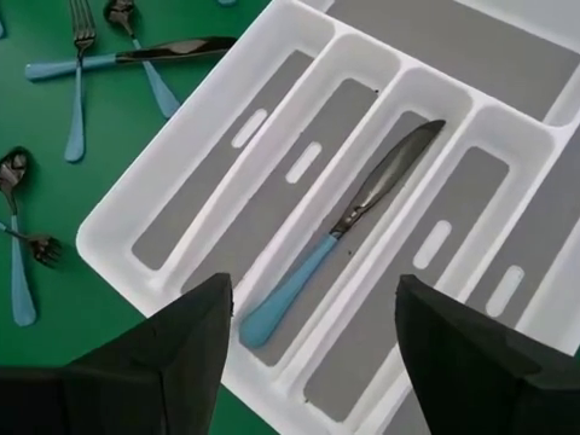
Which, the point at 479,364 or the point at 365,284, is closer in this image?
the point at 479,364

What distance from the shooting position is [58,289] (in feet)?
1.013

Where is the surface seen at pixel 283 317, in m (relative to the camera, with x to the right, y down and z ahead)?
(-0.005, 0.073, 0.288)

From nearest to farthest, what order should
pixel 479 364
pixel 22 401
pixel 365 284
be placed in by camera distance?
pixel 22 401 < pixel 479 364 < pixel 365 284

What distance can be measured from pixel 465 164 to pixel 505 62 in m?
0.102

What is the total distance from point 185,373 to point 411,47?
0.354 metres

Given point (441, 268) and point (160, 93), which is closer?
point (441, 268)

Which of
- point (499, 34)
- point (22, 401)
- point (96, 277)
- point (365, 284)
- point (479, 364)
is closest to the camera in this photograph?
point (22, 401)

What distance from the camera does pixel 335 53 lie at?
1.051 feet

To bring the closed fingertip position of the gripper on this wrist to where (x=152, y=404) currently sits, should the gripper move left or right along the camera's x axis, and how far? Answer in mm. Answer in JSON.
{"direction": "left", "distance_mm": 25}

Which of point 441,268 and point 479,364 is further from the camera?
point 441,268

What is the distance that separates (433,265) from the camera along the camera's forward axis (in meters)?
0.290

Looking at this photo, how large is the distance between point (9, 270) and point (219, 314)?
0.319m

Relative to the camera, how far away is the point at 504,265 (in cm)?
28.6

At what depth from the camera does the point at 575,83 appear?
31.9 cm

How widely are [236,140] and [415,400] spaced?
0.240 meters

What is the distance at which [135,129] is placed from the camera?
1.149ft

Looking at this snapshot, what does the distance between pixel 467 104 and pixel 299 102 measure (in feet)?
0.413

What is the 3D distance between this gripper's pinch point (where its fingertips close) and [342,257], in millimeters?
192

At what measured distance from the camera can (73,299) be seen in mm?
305

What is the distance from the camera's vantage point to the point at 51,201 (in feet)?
1.098

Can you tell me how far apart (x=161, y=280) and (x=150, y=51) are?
0.718 ft

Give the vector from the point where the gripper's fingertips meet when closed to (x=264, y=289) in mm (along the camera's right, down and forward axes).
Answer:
(-26, 35, 184)

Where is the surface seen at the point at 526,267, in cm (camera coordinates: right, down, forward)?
(16.8, 3.6, 28.4)

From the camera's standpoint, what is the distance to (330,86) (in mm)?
339

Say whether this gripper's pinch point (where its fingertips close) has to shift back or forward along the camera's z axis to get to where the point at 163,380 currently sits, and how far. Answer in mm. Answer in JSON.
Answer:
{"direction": "back", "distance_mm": 52}

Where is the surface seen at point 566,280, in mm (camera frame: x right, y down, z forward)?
(184, 42, 267)
